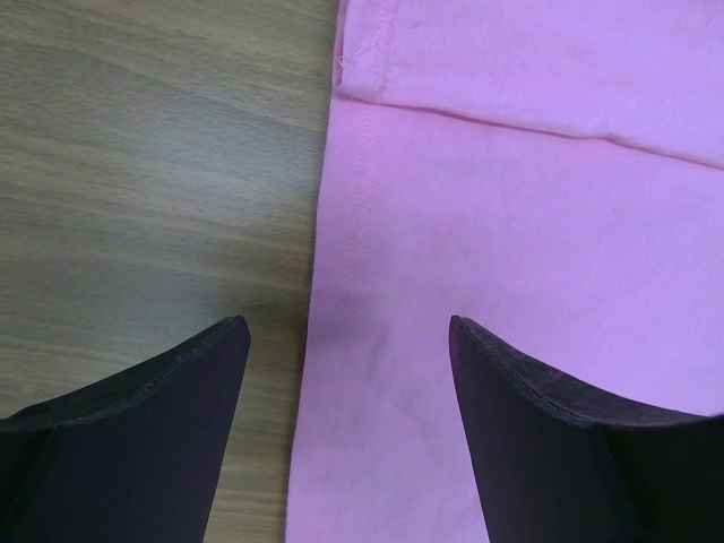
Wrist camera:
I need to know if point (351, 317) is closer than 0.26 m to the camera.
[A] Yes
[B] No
A
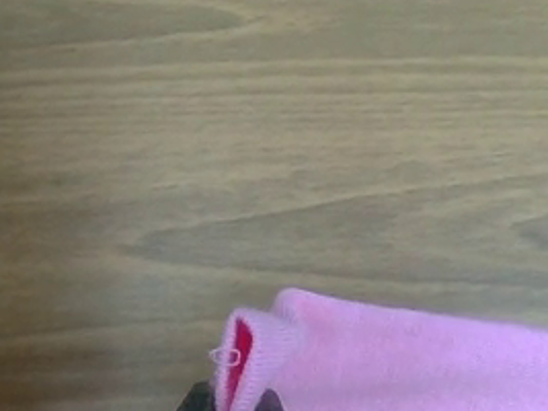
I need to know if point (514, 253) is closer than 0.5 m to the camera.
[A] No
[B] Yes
B
